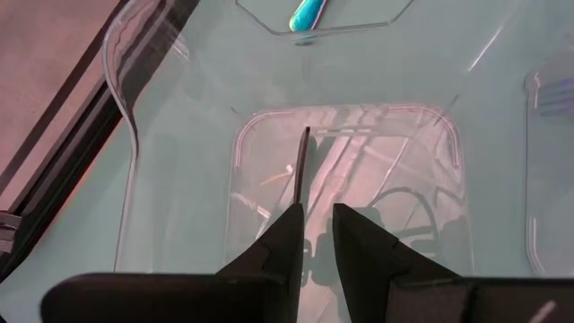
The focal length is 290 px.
Prompt: Alignment to the iridescent utensil seen at [303, 21], two components please: lateral and vertical.
Response: Left by 0.0 in; up by 3.2 in.

Prompt: In gripper-forward terms, how far away is the iridescent utensil seen at [303, 21] from the tips?
Response: 5.3 in.

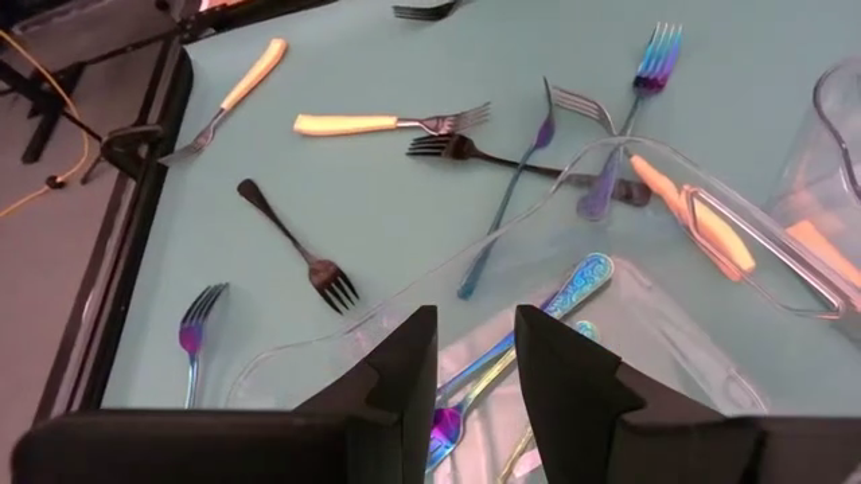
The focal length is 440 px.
Prompt: Alignment to the silver fork seen at [312, 125], two components please: lateral and vertical.
Response: Left by 5.2 in; up by 0.8 in.

Prompt: In gripper-forward terms, how far away is the silver fork seen at [312, 125] from the tips?
Response: 13.7 in.

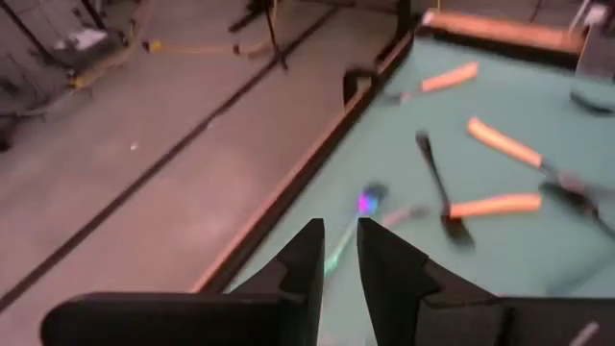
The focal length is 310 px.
Prompt: Alignment to the thin black utensil seen at [457, 234], two components please: lateral and vertical.
Response: Right by 6.7 in; down by 5.6 in.

Prompt: In gripper-forward terms, how far away is the thin black utensil seen at [457, 234] from the tips?
Response: 9.4 in.

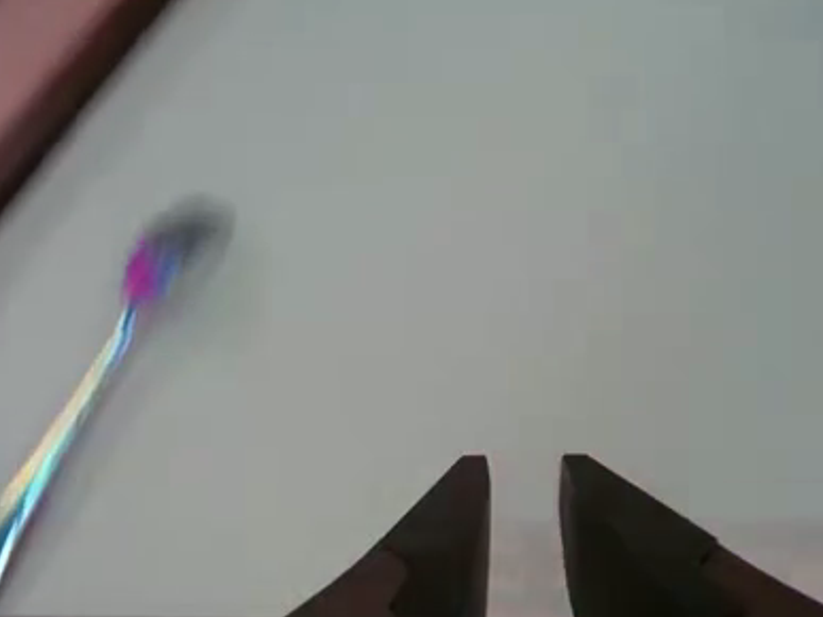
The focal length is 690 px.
Prompt: Alignment to the slim iridescent utensil, two components please: lateral and vertical.
Response: Left by 5.3 in; up by 0.2 in.

Prompt: In gripper-forward terms, how far away is the slim iridescent utensil from the tips?
Response: 8.8 in.

